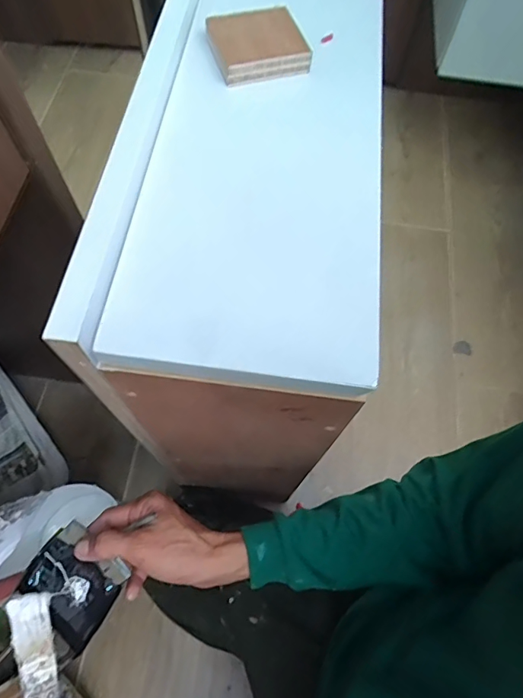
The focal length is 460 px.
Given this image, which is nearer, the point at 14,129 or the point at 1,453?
the point at 14,129

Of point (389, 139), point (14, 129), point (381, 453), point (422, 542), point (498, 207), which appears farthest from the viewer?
point (389, 139)

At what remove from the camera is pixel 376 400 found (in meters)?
0.878

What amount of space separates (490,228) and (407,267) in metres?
0.215

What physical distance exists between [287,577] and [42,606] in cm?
19.7

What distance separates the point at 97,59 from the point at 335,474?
3.991ft

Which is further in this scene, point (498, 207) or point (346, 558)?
point (498, 207)

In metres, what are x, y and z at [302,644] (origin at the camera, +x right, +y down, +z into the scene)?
(0.045, 0.322, 0.502)

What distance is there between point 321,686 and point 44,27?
155.3 cm

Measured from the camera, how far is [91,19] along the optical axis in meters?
1.151

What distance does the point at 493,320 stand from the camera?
95.6 cm

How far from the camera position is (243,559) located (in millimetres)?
398

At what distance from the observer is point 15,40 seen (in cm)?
126.4

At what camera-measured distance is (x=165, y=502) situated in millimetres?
419

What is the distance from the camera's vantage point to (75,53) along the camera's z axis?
4.051ft

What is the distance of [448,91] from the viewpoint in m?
1.186

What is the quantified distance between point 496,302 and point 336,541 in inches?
30.50

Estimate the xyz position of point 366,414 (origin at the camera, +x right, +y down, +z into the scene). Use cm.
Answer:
(19.8, 12.2, 85.6)

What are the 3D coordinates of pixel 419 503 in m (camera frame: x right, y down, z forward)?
(0.141, 0.137, 0.406)

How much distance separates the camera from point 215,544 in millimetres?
403

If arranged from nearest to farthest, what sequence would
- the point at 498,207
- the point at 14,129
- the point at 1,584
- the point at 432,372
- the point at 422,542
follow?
the point at 14,129 → the point at 422,542 → the point at 1,584 → the point at 432,372 → the point at 498,207

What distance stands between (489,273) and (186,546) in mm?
901
